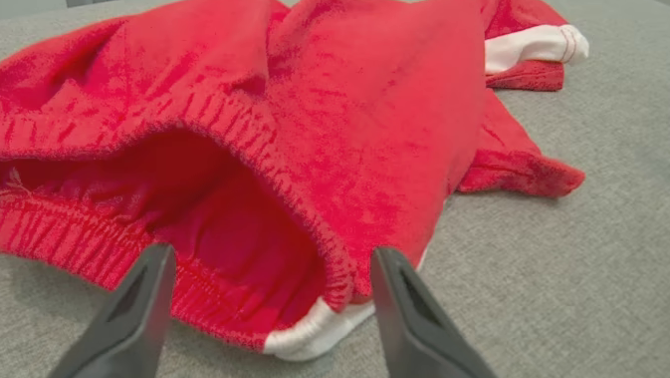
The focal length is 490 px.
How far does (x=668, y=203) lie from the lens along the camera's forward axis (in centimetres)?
23.2

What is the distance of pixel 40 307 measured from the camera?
12.9cm

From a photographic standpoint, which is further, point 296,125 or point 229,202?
point 296,125

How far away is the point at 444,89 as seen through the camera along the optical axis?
20.9 cm

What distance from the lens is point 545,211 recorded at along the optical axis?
209 millimetres

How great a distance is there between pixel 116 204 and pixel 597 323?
159mm

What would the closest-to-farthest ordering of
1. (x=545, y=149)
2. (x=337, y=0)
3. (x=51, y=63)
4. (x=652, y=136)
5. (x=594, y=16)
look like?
(x=51, y=63), (x=337, y=0), (x=545, y=149), (x=652, y=136), (x=594, y=16)

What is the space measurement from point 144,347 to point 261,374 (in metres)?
0.061

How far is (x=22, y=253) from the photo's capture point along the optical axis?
116 mm

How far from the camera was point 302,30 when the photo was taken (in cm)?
19.3

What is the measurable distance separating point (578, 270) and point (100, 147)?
0.550 feet

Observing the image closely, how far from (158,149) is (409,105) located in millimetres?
101

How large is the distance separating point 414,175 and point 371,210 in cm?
2.2

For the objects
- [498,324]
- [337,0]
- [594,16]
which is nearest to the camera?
[498,324]

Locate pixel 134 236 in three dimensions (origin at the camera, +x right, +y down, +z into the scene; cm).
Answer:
(-5.5, 1.3, 12.9)

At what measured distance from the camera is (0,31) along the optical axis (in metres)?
0.274

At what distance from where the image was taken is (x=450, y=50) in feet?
0.769

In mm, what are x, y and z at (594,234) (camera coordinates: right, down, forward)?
(100, 18, 205)

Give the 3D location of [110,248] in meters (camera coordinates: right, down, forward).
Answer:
(-0.060, 0.016, 0.122)

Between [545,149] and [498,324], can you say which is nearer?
[498,324]

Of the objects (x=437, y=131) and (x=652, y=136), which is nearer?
(x=437, y=131)

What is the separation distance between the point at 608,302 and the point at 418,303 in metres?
0.120

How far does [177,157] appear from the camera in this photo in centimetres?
13.2
